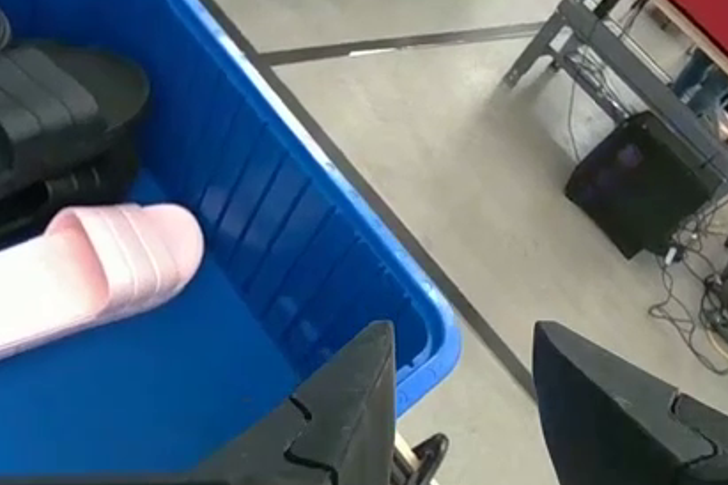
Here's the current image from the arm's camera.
Side offset from my fingertips to the pink slide at (112, 261)? No need to be exact.
26 cm left
Along the gripper's pointing direction, how far is the fingertip plane from the pink slide at (112, 261)? No need to be exact.
34 cm
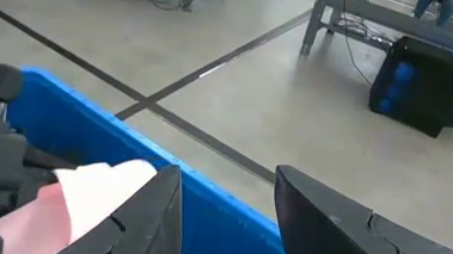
Side offset from my fingertips to the pink slide at (32, 248)? No need to be exact.
16 cm left
Along the gripper's pointing direction, how far is the fingertip plane from the pink slide at (32, 248)? No need to be exact.
18 cm
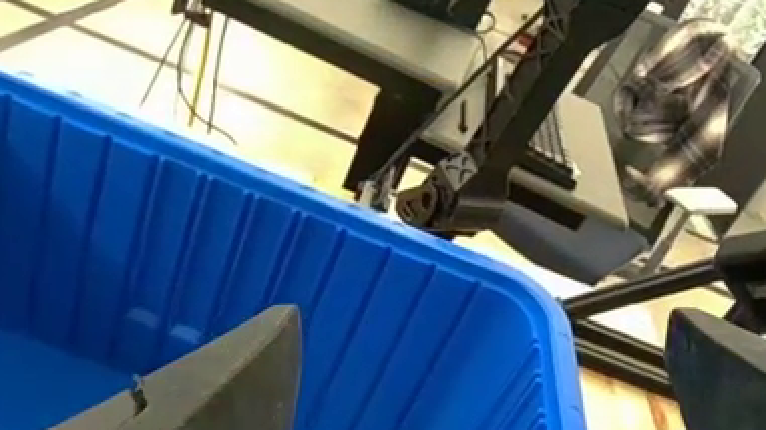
Side offset from my fingertips to the bin at (27, 244)? No need to be exact.
29 cm left
Along the gripper's pointing direction, how far is the fingertip plane from the bin at (27, 244)? No need to be exact.
32 cm
